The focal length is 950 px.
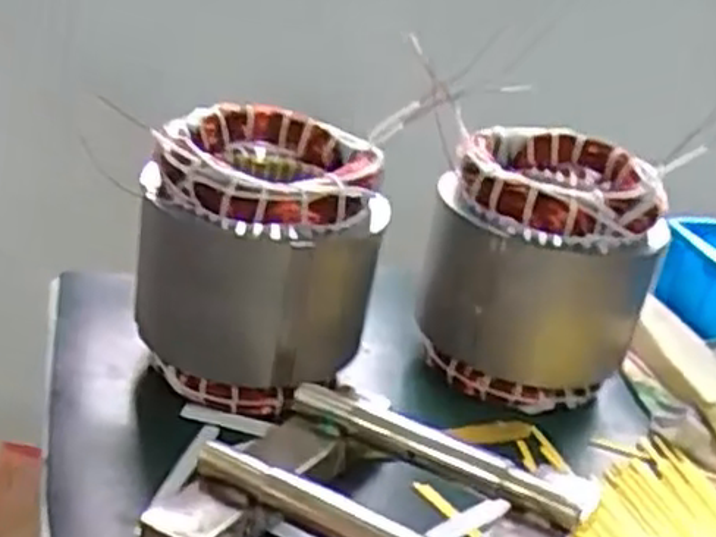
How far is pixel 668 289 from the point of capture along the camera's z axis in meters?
0.817

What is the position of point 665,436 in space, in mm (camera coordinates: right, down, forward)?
(212, 118, 671)

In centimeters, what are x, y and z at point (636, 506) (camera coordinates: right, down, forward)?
(17.3, 15.1, 60.2)

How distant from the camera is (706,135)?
1.712 metres

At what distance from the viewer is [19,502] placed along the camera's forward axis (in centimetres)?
103.0

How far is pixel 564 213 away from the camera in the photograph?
2.014 feet

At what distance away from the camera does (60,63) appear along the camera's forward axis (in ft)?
4.009

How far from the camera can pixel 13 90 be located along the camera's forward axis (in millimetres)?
1295

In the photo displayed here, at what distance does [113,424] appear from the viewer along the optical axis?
1.882 feet

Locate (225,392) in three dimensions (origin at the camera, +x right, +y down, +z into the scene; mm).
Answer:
(-86, 80, 601)

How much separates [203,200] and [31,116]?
0.858 meters

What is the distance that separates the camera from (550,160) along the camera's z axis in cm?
73.4

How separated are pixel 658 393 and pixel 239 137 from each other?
361mm

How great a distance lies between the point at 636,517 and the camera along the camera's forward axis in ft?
1.936
